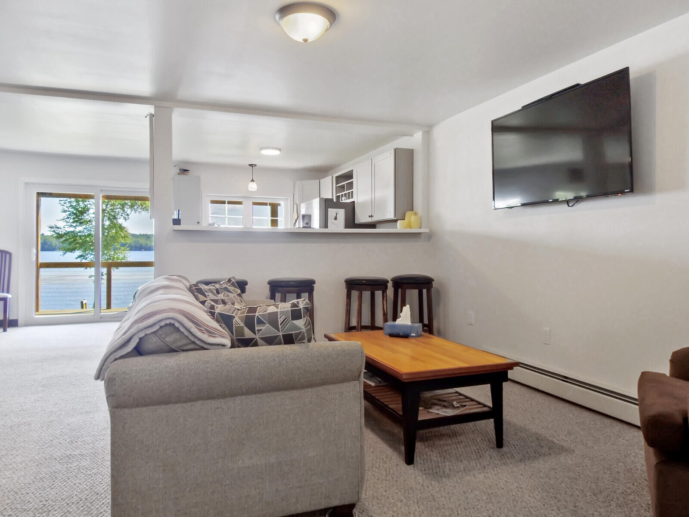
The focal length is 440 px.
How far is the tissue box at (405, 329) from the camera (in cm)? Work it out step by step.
Edges: (383, 328), (422, 330)
Real size ≈ 26.1 cm
Apparent size = √((422 - 383)² + (330 - 328)²) = 39 px
Distance = focal length · real size / apparent size = 440 · 26.1 / 39 = 294.5 cm
